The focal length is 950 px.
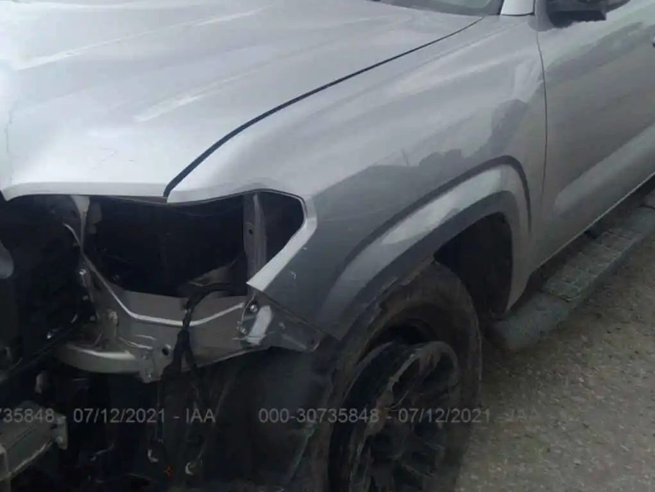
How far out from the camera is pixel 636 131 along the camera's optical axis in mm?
3344

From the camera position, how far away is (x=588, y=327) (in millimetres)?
3837

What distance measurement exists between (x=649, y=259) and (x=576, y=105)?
1.93m

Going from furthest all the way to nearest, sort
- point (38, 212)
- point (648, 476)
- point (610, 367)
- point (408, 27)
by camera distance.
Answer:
point (610, 367)
point (648, 476)
point (408, 27)
point (38, 212)

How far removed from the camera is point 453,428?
8.72ft

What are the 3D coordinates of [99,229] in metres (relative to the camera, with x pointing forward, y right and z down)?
(1.96, -0.48, -0.03)

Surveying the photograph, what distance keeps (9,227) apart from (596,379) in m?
2.34

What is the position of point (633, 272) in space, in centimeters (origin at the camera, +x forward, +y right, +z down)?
(434, 135, 11)

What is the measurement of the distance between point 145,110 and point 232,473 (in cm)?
77

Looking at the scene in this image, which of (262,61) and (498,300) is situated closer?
(262,61)

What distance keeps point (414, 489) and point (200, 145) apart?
125cm

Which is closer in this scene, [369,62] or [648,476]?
[369,62]

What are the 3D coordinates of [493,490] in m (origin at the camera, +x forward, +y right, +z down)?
(2.87, 0.48, 0.71)

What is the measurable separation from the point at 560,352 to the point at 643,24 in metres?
1.23

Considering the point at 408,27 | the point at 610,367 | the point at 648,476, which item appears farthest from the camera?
the point at 610,367

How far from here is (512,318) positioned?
293 cm

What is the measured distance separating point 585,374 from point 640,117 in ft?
3.05

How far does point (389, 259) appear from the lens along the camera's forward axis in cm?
199

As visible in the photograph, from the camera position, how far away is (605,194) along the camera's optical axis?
128 inches

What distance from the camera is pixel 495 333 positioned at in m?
2.87

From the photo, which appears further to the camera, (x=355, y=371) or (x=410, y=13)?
(x=410, y=13)

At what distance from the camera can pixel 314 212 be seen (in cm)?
181

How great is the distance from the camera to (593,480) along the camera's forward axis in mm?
2965
